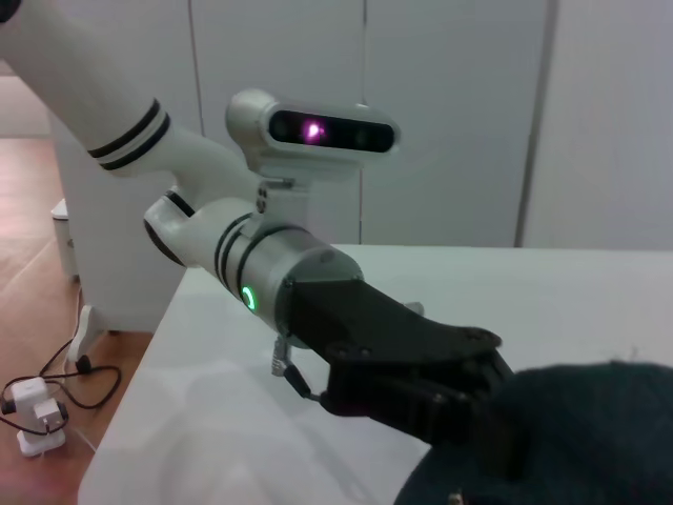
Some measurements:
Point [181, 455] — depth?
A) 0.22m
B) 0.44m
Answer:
B)
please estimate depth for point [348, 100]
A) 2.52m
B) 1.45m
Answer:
B)
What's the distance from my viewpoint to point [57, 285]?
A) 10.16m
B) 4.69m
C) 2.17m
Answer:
C)
